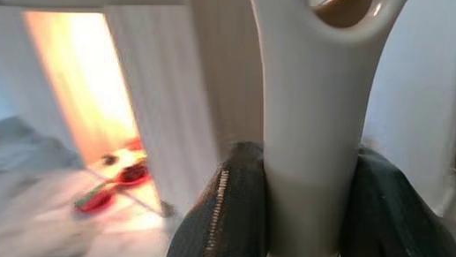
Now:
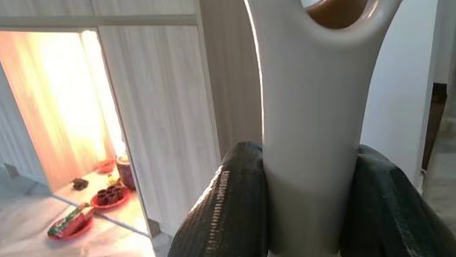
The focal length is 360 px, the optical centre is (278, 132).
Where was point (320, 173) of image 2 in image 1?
moved
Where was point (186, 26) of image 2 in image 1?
[176, 6]
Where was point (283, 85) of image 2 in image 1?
moved
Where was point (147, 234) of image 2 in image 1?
[161, 214]
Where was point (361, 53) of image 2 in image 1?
on the gripper
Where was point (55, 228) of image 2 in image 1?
[81, 200]
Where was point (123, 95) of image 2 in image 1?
[130, 77]
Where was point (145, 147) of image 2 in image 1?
[152, 130]
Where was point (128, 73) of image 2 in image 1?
[131, 54]
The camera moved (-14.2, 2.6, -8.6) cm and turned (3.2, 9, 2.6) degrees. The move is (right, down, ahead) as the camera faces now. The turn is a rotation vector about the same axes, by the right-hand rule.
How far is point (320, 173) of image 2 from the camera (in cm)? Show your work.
In image 1: it moved, so can't triangulate
Depth by eye ≈ 7.3 cm
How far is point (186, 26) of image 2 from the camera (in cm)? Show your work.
In image 1: (176, 6)
Lens distortion: small
With the camera's turn undone = (176, 6) rotated by (-3.2, -9, -2.6) degrees = (108, 28)
Parallax in x = 108 - 186 = -78 px
Pixels from centre = 108 - 278 = -170 px
Depth = (focal length × move right - pixels from centre × move ahead) / parallax = (360 × (-14.2) - (-170) × (-8.6)) / (-78) = (-5112 - 1462) / (-78) = -6574 / (-78) = 84.3 cm
